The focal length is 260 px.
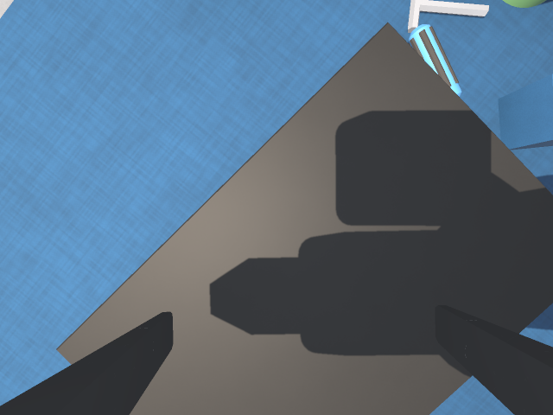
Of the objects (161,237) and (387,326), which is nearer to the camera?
(387,326)

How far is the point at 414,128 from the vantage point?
0.13m

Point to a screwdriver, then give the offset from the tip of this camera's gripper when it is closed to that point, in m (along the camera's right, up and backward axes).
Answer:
[434,54], offset (0.102, 0.155, -0.085)

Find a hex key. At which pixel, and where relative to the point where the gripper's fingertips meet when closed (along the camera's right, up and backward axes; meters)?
(442, 9), offset (0.115, 0.195, -0.095)

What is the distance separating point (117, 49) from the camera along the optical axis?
0.677ft

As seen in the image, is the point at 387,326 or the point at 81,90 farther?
the point at 81,90

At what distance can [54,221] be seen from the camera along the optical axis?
0.21 metres

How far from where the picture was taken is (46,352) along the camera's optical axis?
216mm

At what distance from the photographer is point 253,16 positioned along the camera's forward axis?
0.668 ft

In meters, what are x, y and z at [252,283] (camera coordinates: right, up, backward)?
(-0.012, -0.038, -0.130)

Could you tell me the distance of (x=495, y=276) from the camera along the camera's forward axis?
0.420 feet

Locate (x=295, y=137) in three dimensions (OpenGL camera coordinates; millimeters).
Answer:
(10, 34, -128)

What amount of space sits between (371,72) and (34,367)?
330 millimetres

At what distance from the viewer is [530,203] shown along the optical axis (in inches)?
4.99

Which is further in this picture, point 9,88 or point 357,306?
point 9,88

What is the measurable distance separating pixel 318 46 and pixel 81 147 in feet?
0.67

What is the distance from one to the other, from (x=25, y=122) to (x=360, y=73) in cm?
25.8

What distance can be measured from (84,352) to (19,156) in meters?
0.18

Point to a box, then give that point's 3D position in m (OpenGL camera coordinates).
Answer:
(342, 256), at (0.033, -0.024, -0.129)

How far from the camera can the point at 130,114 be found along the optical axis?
0.21m
